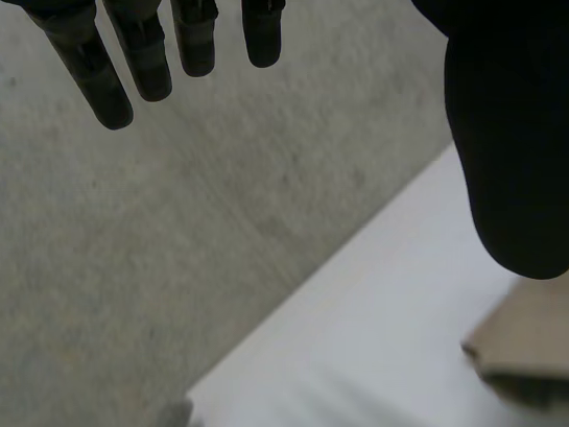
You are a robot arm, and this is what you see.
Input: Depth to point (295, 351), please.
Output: 485 millimetres
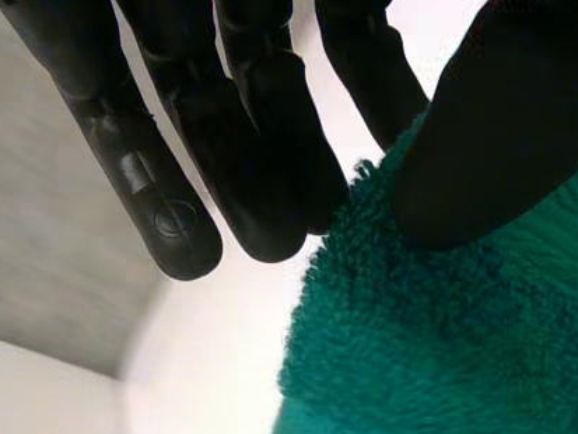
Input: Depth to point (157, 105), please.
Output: 653 millimetres
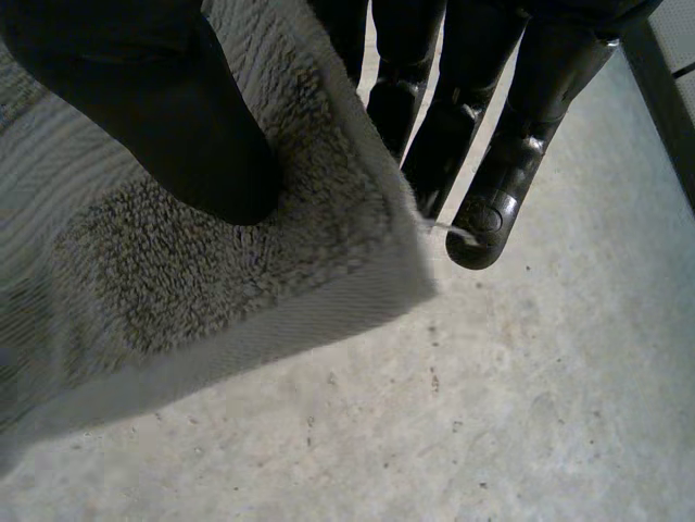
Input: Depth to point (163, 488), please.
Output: 463 millimetres
